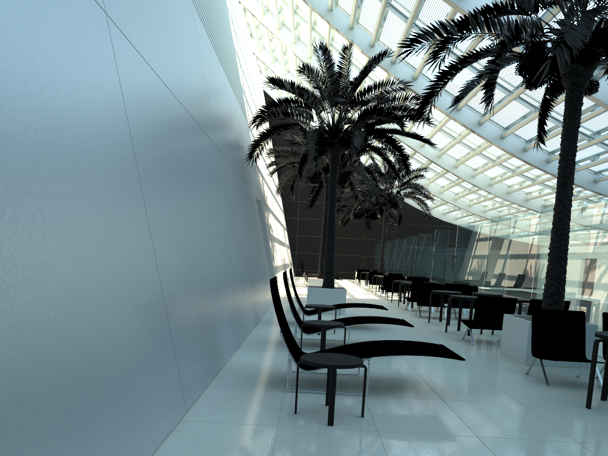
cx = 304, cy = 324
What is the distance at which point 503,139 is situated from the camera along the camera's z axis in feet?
61.8

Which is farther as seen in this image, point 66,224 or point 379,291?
point 379,291

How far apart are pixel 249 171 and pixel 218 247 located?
792 centimetres

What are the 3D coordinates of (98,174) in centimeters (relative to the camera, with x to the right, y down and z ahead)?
(-134, -97, 336)

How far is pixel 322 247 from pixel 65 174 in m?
16.7

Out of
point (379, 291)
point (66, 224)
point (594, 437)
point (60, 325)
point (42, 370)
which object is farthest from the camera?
point (379, 291)

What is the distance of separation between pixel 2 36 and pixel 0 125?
1.65 ft

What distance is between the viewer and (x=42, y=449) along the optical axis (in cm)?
222

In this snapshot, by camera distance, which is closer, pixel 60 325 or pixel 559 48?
pixel 60 325

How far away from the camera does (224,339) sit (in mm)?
6715

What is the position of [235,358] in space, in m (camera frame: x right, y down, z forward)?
(-0.91, 0.46, 6.90)

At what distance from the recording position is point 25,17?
2.72m

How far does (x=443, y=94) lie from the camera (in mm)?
18661

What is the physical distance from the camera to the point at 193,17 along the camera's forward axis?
8718 mm

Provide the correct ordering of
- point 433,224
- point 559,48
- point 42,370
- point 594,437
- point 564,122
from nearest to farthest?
point 42,370, point 594,437, point 559,48, point 564,122, point 433,224

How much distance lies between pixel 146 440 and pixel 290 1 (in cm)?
2151

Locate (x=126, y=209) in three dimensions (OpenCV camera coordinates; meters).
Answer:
(-1.30, -0.84, 3.80)

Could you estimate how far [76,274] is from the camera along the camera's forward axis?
282 cm

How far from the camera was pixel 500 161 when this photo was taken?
2114 centimetres

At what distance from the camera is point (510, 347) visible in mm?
8121

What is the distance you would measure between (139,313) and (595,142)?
16586 mm

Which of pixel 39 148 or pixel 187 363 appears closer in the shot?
pixel 39 148

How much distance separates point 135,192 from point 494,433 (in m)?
3.54
